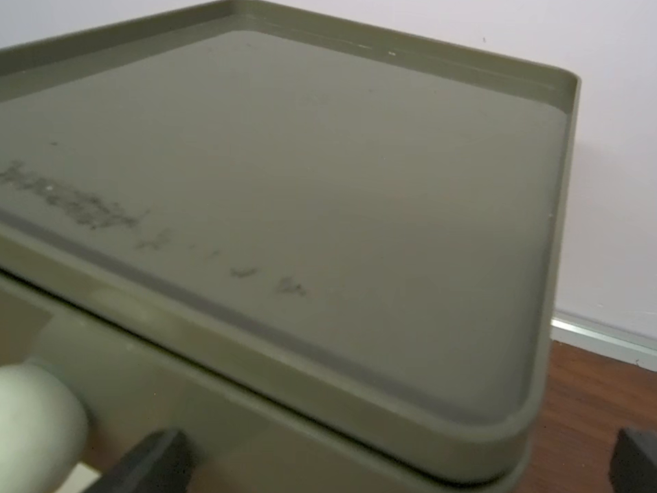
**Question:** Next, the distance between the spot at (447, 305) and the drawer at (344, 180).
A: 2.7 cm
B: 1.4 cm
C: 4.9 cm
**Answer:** C

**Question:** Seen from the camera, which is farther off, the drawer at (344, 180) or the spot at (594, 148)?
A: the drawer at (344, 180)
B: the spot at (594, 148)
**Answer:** B

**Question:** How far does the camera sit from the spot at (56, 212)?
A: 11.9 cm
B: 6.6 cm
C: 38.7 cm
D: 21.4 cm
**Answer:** A

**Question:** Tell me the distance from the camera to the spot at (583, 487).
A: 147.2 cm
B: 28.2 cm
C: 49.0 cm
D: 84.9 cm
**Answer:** B

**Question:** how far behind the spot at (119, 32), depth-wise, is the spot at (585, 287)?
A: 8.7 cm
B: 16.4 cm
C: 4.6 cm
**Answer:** B

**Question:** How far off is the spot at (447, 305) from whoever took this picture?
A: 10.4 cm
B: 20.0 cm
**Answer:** A

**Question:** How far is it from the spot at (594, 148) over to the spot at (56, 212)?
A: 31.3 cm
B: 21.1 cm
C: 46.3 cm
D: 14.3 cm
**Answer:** A

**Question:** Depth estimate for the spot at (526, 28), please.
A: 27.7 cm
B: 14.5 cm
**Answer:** A

